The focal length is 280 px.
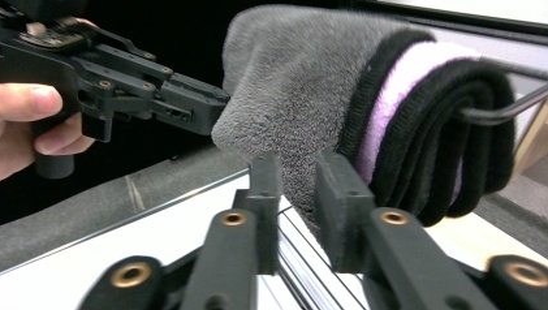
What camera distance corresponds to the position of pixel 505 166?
5.36 inches

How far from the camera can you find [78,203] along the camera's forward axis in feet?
4.245

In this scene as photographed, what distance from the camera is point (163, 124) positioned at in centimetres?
128.8

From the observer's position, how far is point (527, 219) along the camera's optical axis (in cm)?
111.7

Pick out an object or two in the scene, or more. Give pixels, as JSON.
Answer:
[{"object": "cloth", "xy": [303, 70]}]

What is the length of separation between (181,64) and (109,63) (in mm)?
1042

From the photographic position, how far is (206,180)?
1.402 m

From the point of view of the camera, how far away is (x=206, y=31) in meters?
1.134

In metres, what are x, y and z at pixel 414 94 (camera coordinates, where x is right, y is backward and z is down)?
(0.057, -0.115, -0.025)

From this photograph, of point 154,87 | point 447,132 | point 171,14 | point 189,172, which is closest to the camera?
point 447,132

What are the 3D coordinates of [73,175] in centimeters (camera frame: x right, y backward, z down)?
(-84.8, -118.5, 8.5)

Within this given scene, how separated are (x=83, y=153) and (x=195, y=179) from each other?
48.5 cm

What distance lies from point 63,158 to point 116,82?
3.82 inches

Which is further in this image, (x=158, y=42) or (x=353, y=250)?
(x=158, y=42)

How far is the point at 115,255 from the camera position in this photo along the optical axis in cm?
36.6

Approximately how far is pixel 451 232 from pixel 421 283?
1.349 feet

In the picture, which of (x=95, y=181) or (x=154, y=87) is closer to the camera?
(x=154, y=87)

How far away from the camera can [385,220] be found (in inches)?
2.68
